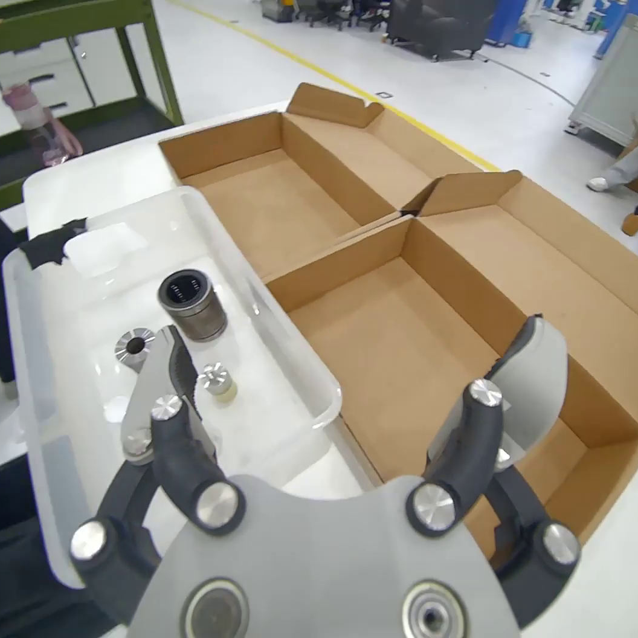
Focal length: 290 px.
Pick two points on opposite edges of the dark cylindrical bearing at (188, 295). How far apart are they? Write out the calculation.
Physical size ≈ 8.1 cm
Opposite edges: (172, 274), (218, 336)
Apparent size = √((218 - 172)² + (336 - 274)²) = 77 px
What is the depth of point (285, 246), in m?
0.408
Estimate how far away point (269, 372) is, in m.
0.313
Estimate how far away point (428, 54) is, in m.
2.865
